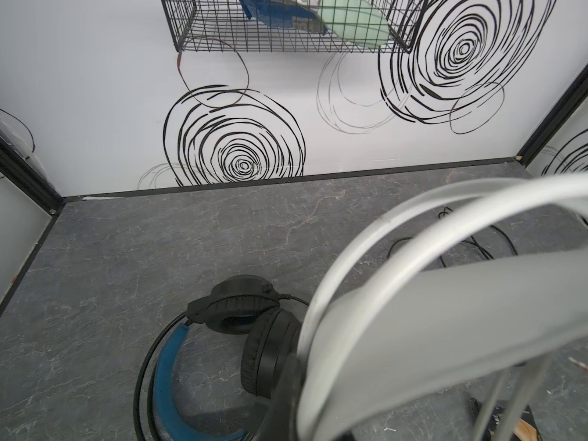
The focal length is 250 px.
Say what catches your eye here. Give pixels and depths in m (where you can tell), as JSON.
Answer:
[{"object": "loose black cable", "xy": [473, 242]}, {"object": "black headphones", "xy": [258, 343], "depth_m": 0.286}]

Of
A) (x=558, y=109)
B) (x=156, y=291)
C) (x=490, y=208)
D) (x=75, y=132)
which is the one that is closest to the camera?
(x=490, y=208)

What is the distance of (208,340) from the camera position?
0.38m

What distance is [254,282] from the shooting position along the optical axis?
1.114ft

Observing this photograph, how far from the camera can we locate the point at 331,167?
63.3 cm

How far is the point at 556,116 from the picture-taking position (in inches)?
22.23

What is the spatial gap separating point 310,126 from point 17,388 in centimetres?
62.0

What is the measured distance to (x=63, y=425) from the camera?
0.33 metres

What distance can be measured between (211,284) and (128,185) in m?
0.35

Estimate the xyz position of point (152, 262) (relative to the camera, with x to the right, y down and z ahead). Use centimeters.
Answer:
(-26.1, 7.4, 47.0)

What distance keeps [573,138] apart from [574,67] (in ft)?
0.49

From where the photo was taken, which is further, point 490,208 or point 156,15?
point 156,15

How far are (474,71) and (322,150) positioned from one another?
0.35 meters

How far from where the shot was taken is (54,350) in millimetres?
384

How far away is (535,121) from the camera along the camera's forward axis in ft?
1.93

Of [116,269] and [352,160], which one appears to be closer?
[116,269]

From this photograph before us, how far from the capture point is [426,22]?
0.43 metres

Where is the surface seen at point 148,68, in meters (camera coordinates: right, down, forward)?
(-0.254, -0.249, 0.450)
